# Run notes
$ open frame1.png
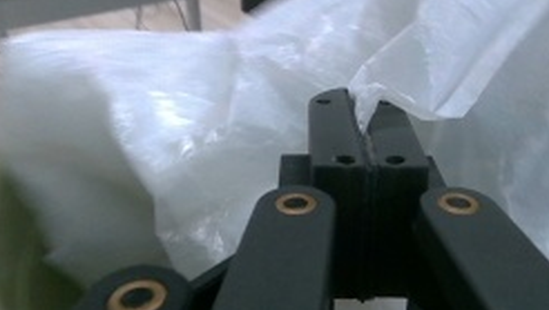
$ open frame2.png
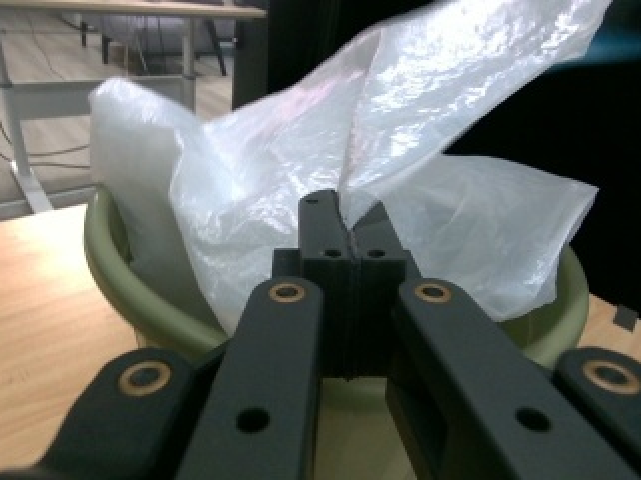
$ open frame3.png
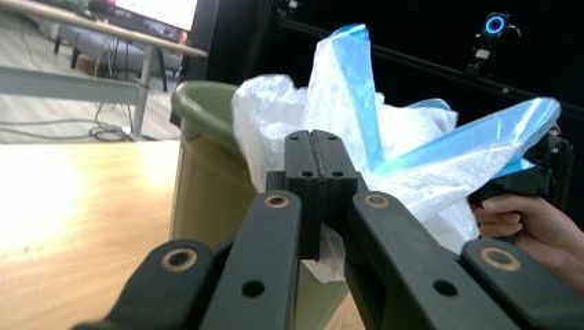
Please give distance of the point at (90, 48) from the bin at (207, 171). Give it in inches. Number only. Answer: 130.2
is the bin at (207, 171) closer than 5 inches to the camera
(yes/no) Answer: No
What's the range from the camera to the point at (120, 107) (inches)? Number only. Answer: 99.4
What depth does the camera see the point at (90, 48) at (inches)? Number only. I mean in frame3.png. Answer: 107.9
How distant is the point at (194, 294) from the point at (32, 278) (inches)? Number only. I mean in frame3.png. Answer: 11.8
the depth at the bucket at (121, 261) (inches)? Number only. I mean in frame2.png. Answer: 5.8
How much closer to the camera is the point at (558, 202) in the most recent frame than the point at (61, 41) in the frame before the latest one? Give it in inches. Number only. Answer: 135.2
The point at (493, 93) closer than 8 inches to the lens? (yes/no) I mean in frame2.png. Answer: Yes
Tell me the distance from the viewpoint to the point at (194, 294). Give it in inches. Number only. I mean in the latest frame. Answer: 2.1
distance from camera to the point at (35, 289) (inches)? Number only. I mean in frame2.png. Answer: 15.6
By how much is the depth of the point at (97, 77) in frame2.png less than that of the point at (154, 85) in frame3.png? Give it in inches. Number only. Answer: 25.3
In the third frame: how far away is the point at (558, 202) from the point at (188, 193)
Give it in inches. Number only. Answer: 16.8
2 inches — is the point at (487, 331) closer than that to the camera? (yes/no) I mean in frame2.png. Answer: No
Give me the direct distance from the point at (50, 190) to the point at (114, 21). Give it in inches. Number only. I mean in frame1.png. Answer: 98.8
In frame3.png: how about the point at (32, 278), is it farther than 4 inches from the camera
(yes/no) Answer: Yes
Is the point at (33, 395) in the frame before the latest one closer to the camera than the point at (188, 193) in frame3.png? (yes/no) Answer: No
